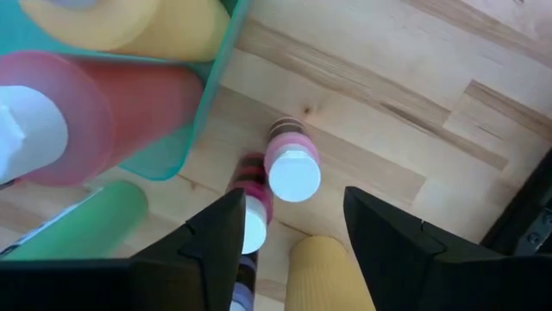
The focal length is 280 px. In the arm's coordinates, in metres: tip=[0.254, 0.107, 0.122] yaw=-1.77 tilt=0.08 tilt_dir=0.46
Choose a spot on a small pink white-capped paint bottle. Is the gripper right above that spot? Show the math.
Small pink white-capped paint bottle: pixel (291, 158)
Where the gripper would land: (299, 170)
Offset right in the image ≈ -0.003 m
Offset up in the image ≈ 0.006 m
Image right, in the arm's axes = (cos(yaw), sin(yaw)) = (cos(-1.77), sin(-1.77)) = (-0.198, -0.980)
Image up, in the arm's axes = (-sin(yaw), cos(yaw)) = (0.980, -0.198)
Move = offset right * image right + offset up * image up = -0.003 * (-0.198, -0.980) + 0.006 * (0.980, -0.198) = (0.006, 0.002) m
New position = tip + move = (0.254, 0.107) + (0.006, 0.002) = (0.260, 0.109) m
Length of the move = sqrt(0.006^2 + 0.002^2) = 0.006 m
Lined up (within 0.02 m)? 0.006 < 0.02, so yes
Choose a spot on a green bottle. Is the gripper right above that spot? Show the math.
Green bottle: pixel (84, 232)
Where the gripper would land: (299, 170)
Offset right in the image ≈ -0.138 m
Offset up in the image ≈ -0.054 m
Image right, in the arm's axes = (cos(yaw), sin(yaw)) = (cos(-1.77), sin(-1.77)) = (-0.198, -0.980)
Image up, in the arm's axes = (-sin(yaw), cos(yaw)) = (0.980, -0.198)
Move = offset right * image right + offset up * image up = -0.138 * (-0.198, -0.980) + (-0.054) * (0.980, -0.198) = (-0.026, 0.146) m
New position = tip + move = (0.254, 0.107) + (-0.026, 0.146) = (0.228, 0.253) m
Length of the move = sqrt((-0.026)^2 + 0.146^2) = 0.148 m
Lined up (within 0.02 m)? 0.148 >= 0.02, so no
